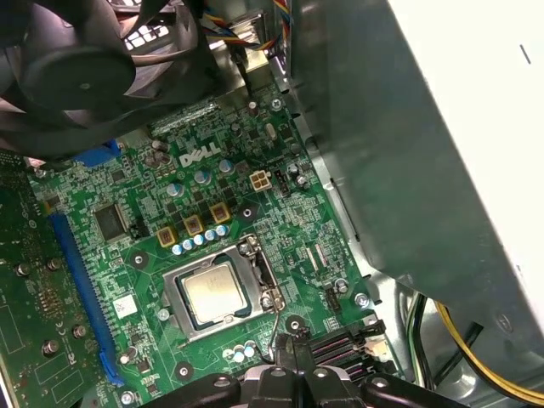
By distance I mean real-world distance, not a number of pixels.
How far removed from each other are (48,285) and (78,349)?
0.039 metres

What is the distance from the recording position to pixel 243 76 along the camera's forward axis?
18.9 cm

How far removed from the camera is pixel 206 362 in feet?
0.684

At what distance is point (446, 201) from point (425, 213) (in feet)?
0.053

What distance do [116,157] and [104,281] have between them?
0.262 ft

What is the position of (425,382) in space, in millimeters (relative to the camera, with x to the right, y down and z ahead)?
(91, 102, 197)

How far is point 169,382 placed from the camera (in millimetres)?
209

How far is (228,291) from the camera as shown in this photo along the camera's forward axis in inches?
8.07

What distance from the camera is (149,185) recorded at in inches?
8.47

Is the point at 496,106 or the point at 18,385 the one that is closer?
the point at 496,106

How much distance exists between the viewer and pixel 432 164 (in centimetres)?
8.2

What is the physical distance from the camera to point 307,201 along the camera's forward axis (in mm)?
211

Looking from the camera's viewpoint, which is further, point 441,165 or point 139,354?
point 139,354

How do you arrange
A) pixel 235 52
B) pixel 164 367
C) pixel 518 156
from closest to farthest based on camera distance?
pixel 518 156
pixel 235 52
pixel 164 367

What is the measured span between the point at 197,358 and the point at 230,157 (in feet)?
0.417

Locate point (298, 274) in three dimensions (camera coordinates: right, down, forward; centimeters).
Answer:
(1.7, 4.1, 20.9)

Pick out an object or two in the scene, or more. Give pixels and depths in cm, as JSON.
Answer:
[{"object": "silver-framed socket", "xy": [177, 316], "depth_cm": 20.9}, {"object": "green motherboard", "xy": [212, 184], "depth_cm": 21.3}, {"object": "cpu", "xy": [212, 291], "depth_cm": 20.6}, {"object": "black fan", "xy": [76, 69], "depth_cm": 10.9}]

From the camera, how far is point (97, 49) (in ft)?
0.351
